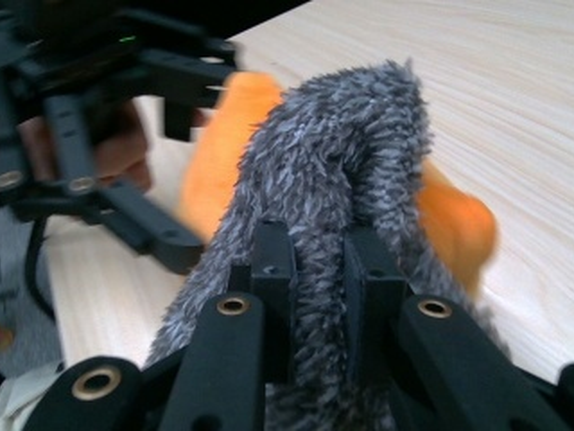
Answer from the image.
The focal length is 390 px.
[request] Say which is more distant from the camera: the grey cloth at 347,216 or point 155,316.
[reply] point 155,316
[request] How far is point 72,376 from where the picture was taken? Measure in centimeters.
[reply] about 5.5 cm
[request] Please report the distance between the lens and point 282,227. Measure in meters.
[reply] about 0.088 m
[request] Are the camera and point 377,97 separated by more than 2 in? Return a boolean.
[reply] true
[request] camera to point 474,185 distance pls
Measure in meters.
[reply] about 0.270 m
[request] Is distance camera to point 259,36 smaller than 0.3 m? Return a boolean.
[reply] false
